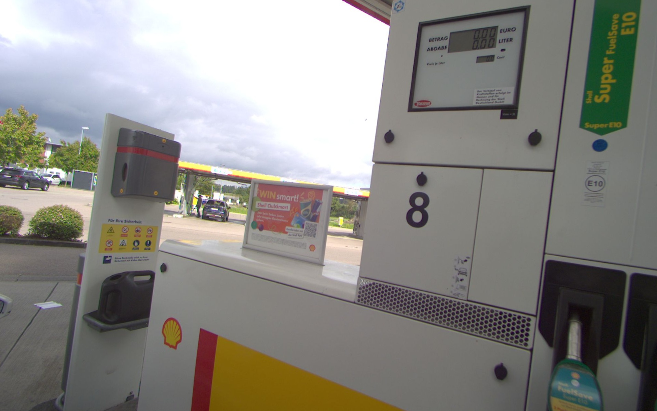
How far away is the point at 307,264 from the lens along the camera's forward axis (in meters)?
11.5

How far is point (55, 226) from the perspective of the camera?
7905 millimetres

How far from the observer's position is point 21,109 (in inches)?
1309

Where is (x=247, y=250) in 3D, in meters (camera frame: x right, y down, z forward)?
(-3.19, 1.32, 13.03)

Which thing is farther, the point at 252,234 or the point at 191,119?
the point at 252,234

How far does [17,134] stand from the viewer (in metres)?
32.5

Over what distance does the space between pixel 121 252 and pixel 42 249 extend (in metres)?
1.47

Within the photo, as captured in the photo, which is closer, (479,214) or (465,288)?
(465,288)

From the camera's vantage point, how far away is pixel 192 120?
2055mm

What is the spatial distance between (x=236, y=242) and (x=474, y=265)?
13314mm

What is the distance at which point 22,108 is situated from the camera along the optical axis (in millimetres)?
33317

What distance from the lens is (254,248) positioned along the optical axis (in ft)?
45.8

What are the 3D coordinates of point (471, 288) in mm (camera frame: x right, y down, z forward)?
(4335, 2175, 10392)

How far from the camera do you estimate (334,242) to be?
22249 mm

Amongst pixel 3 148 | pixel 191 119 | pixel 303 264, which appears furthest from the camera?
pixel 3 148

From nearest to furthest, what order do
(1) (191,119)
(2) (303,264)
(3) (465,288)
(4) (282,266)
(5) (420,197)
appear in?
1. (1) (191,119)
2. (4) (282,266)
3. (3) (465,288)
4. (2) (303,264)
5. (5) (420,197)

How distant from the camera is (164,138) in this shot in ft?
7.24

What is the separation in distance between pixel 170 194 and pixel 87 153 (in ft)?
190

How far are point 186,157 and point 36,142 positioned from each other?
4386cm

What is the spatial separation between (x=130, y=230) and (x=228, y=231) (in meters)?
5.56

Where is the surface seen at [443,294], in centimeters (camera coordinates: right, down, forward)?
(296, 199, 882)

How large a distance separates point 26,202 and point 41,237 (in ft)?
48.6

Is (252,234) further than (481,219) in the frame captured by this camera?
No
